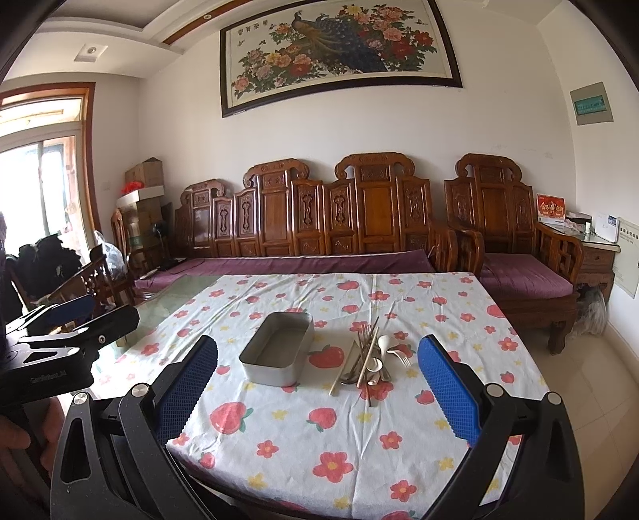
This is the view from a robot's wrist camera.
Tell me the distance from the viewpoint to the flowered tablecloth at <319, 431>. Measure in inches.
Approximately 13.5 in.
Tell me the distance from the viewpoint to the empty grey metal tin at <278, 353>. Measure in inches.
Approximately 21.8 in.
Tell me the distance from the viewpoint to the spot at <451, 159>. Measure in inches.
Approximately 52.5 in.
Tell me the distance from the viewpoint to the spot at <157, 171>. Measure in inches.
Approximately 73.8 in.
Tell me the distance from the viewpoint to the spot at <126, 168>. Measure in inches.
Approximately 70.9 in.
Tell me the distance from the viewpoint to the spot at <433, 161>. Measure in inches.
Approximately 54.1 in.
